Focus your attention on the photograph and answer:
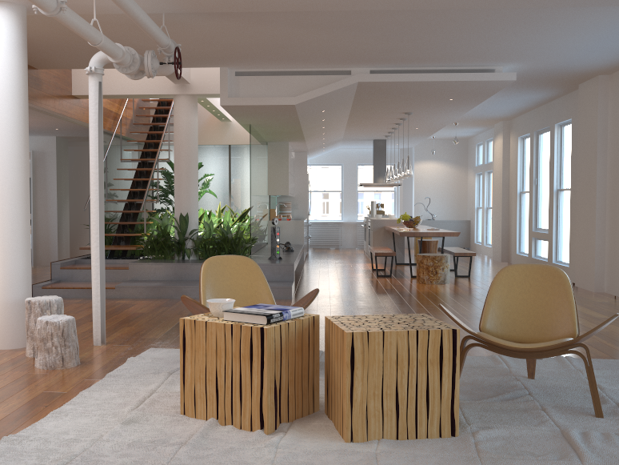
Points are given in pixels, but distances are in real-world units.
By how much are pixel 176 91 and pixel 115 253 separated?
2461mm

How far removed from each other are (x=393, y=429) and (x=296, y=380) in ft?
1.84

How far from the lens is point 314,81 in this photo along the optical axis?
8.39 meters

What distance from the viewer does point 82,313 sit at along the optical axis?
7157mm

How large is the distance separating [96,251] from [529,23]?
4219mm

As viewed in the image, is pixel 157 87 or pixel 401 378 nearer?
pixel 401 378

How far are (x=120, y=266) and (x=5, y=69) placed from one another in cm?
421

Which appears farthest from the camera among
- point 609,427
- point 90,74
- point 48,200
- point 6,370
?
point 48,200

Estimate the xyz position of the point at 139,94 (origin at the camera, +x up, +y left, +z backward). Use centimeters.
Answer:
(185, 227, -942)

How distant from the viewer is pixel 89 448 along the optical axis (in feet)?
10.3

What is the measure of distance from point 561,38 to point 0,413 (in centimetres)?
592

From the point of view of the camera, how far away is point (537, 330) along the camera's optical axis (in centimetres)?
421

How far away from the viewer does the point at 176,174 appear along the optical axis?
9.52m

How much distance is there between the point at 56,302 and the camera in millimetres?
5125

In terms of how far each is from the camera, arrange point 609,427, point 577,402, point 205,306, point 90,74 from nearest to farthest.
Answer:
1. point 609,427
2. point 577,402
3. point 205,306
4. point 90,74

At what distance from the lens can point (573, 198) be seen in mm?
10184

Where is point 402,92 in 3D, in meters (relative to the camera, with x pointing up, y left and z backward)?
(1.77, -1.18, -9.05)

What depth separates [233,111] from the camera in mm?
8853

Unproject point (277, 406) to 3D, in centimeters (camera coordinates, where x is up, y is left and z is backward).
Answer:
(-84, 15, -344)

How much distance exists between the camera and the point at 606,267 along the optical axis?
353 inches

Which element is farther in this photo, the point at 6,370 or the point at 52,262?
the point at 52,262

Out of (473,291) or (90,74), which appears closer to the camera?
(90,74)

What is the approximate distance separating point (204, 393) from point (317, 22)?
3.86 metres
